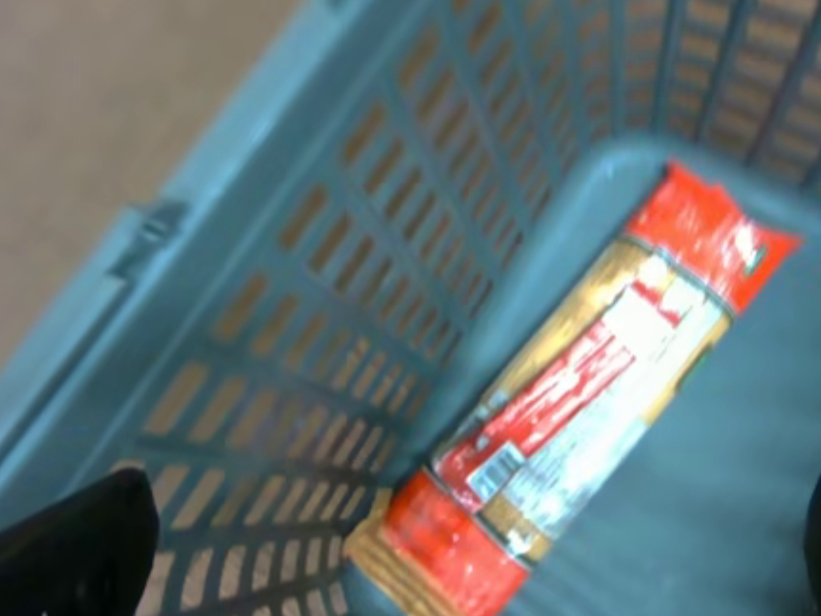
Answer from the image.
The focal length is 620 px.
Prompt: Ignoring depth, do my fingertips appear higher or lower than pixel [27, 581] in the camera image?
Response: The fingertips are higher in the camera image.

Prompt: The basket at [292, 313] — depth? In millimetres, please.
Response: 233 mm from the camera.

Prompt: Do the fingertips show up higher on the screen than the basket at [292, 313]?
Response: No.

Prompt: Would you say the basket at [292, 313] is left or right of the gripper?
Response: left

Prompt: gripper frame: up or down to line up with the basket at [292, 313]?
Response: It's down in the gripper's frame.

